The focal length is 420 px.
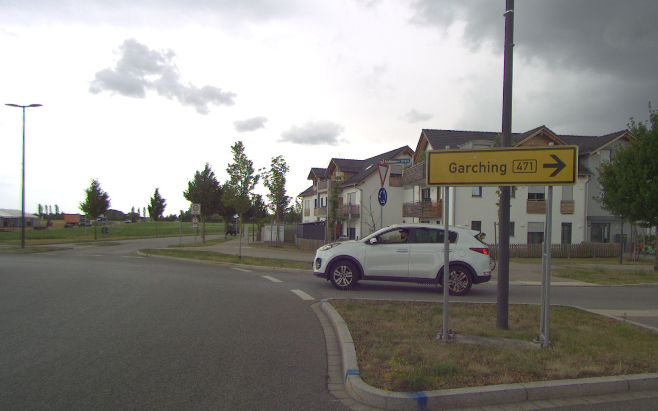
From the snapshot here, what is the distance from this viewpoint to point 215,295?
27.3 feet

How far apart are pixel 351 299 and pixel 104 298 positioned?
456cm

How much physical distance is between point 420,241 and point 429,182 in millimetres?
4734

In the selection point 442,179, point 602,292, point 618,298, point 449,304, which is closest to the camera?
point 442,179

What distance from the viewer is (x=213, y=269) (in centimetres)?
1330

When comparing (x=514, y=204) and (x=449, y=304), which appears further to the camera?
(x=514, y=204)

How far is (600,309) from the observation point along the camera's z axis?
7678mm

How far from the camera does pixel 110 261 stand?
15591 mm

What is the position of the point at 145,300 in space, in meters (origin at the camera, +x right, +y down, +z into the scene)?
(-3.31, 1.64, 7.61)

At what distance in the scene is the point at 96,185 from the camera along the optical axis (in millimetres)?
43213

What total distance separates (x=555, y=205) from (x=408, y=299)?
29763mm

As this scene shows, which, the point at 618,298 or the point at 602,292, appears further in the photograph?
the point at 602,292

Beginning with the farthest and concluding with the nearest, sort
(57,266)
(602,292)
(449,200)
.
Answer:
(449,200) → (57,266) → (602,292)

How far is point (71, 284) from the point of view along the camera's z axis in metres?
9.38

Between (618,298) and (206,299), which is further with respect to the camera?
(618,298)

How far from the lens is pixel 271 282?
10.5 metres

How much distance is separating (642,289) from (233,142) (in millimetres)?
16493

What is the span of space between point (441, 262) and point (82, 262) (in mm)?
12169

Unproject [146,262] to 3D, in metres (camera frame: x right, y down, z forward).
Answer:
(-6.64, 1.99, 15.40)

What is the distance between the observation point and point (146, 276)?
36.8ft

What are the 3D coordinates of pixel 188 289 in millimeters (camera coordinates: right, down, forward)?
(-3025, 1740, 9123)

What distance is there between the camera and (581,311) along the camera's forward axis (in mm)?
7116

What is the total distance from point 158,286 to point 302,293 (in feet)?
10.8
